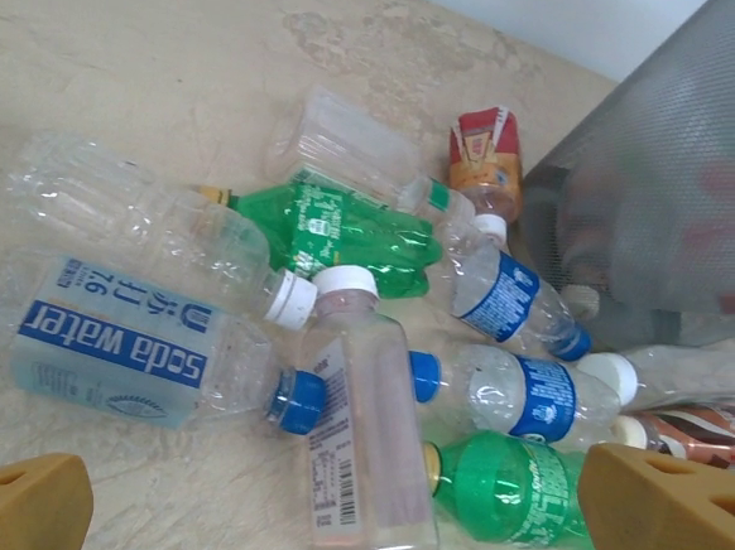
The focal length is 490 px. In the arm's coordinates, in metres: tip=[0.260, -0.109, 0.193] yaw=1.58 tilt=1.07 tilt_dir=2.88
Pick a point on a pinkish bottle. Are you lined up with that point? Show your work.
Pinkish bottle: pixel (363, 433)
Going straight down, the gripper lands at: (164, 542)
Gap right in the image: about 0.073 m
Gap up in the image: about 0.045 m
Image right, in the arm's axes = (cos(yaw), sin(yaw)) = (cos(1.58), sin(1.58)) = (-0.009, 1.000)
Image up, in the arm's axes = (-sin(yaw), cos(yaw)) = (-1.000, -0.009)
Move = gap right * image right + gap up * image up = 0.073 * (-0.009, 1.000) + 0.045 * (-1.000, -0.009) = (-0.046, 0.073) m
Goal = tip + move = (0.260, -0.109) + (-0.046, 0.073) = (0.214, -0.036) m
Distance to move = sqrt((-0.046)^2 + 0.073^2) = 0.086 m
Lined up (within 0.02 m)? 0.086 >= 0.02, so no
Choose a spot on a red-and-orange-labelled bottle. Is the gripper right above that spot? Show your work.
Red-and-orange-labelled bottle: pixel (485, 148)
Going straight down, the gripper lands at: (164, 542)
Gap right in the image: about 0.198 m
Gap up in the image: about 0.294 m
Image right, in the arm's axes = (cos(yaw), sin(yaw)) = (cos(1.58), sin(1.58)) = (-0.009, 1.000)
Image up, in the arm's axes = (-sin(yaw), cos(yaw)) = (-1.000, -0.009)
Move = gap right * image right + gap up * image up = 0.198 * (-0.009, 1.000) + 0.294 * (-1.000, -0.009) = (-0.296, 0.195) m
Goal = tip + move = (0.260, -0.109) + (-0.296, 0.195) = (-0.036, 0.086) m
Distance to move = sqrt((-0.296)^2 + 0.195^2) = 0.354 m
Lined up (within 0.02 m)? 0.354 >= 0.02, so no
